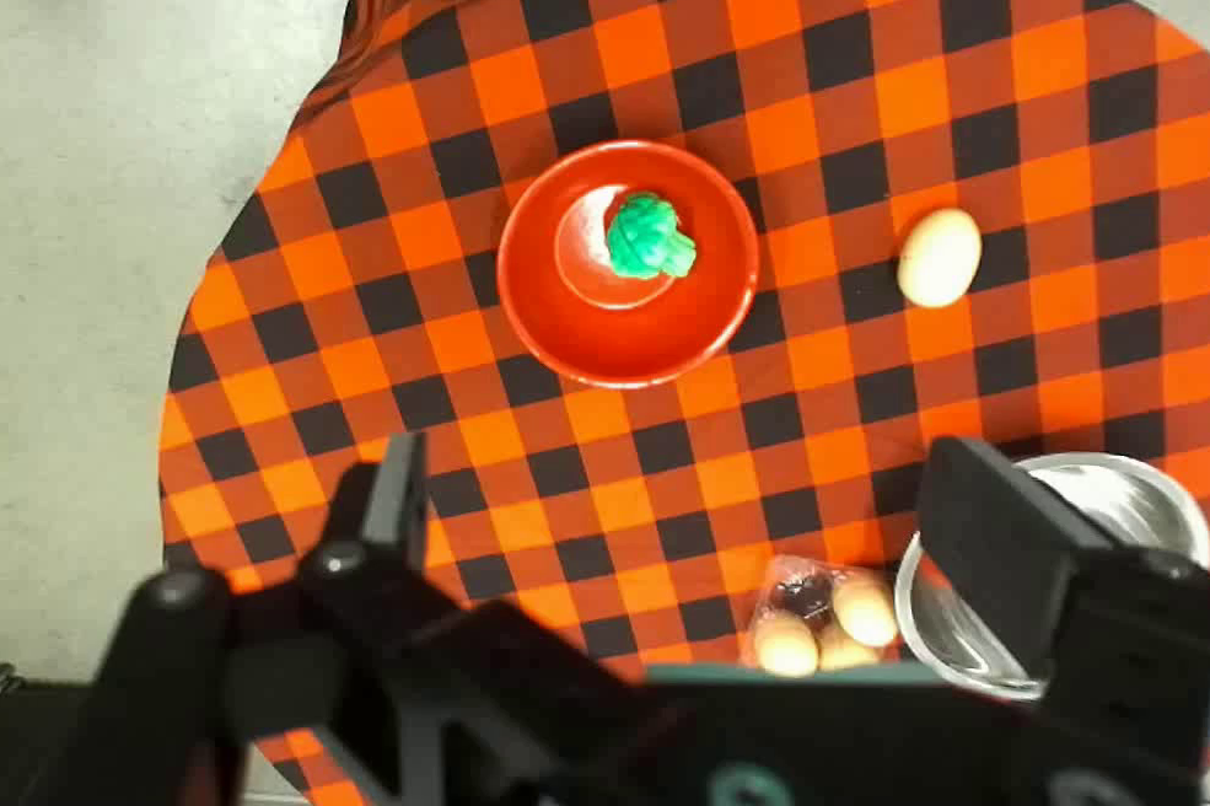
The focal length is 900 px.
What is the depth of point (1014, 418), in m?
0.659
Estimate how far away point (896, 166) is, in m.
0.596
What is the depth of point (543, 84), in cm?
59.5
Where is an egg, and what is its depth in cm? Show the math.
Location: (939, 261)
Endpoints: (929, 305), (950, 210)
Apparent size = √((950 − 929)² + (305 − 210)²) = 97 px
Physical size ≈ 6.4 cm
Depth = focal length × physical size / apparent size = 900 × 6.4 / 97 = 59.4 cm
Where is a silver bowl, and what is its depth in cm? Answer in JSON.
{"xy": [1119, 490], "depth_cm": 61.8}
